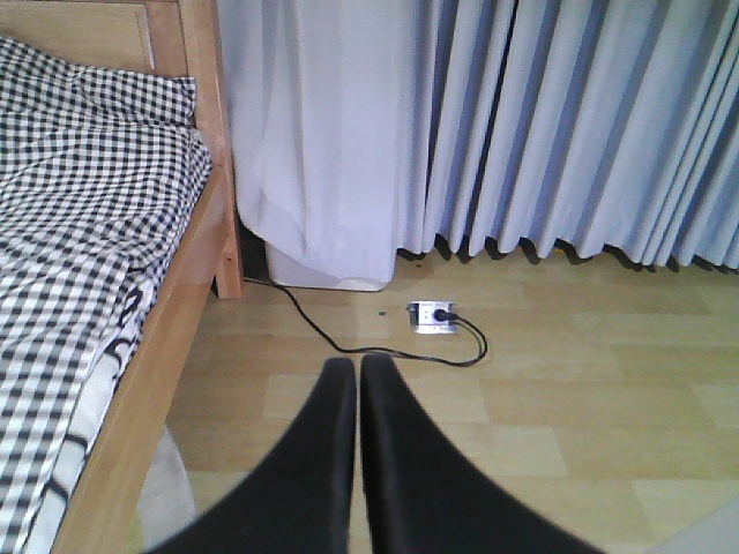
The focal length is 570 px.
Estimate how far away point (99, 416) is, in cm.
66.2
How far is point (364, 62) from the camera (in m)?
1.30
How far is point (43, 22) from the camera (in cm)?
115.6
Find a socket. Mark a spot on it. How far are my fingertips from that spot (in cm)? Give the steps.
Where the fingertips would meet: at (357, 395), depth ≈ 12.0 cm
Socket: at (422, 311), depth ≈ 153.2 cm
Ahead = object depth − fingertip depth = 153.2 − 12.0 = 141.2 cm
Right of the fingertips ≈ 17.5 cm
Down from the fingertips ≈ 12.6 cm
Distance = √(ahead² + right² + down²) = √(141.2² + 17.5² + 12.6²) = 142.8 cm
